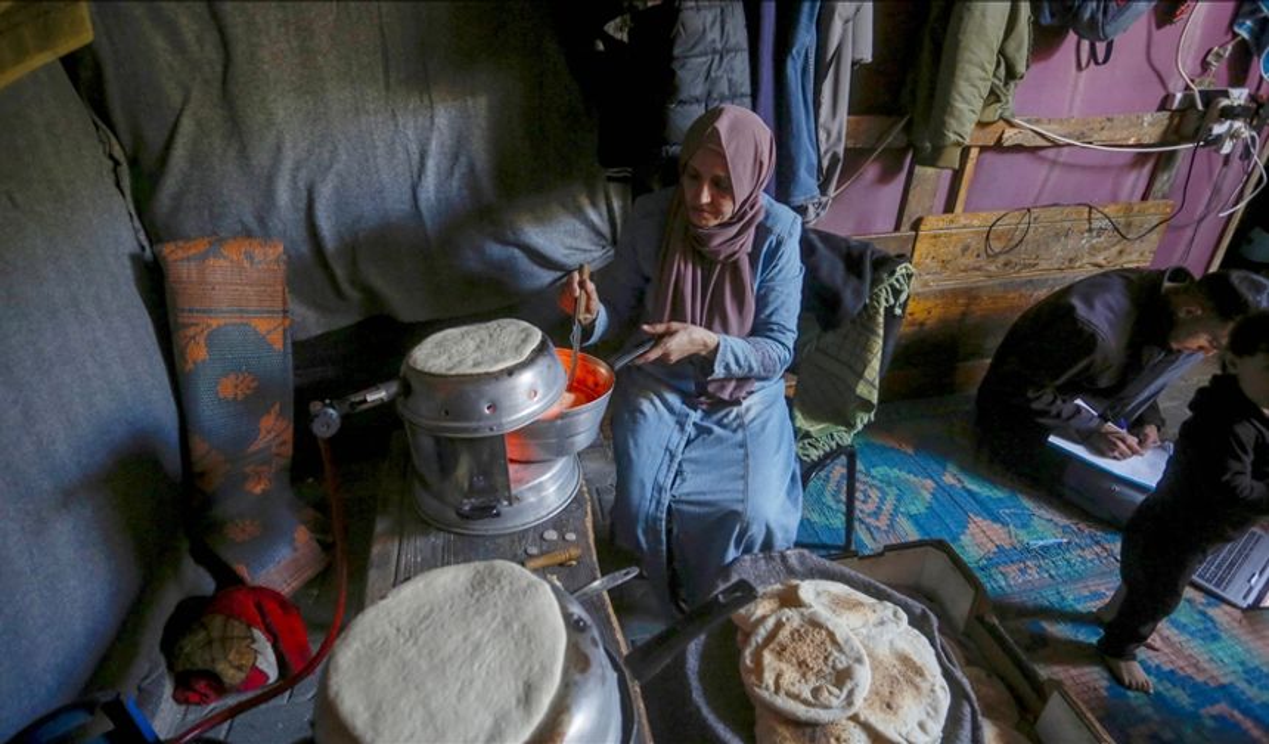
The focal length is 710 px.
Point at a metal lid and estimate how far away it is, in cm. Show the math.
Pixel: (483, 396)
Endpoints: (399, 412), (564, 380)
Span in the image = √((564 - 399)² + (412 - 380)²) = 168 px
Physical span ≈ 35.0 cm
Depth = focal length · physical span / span in the image = 710 · 35.0 / 168 = 147.9 cm
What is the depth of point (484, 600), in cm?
123.1
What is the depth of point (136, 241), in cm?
212.5
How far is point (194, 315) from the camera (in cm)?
217.1
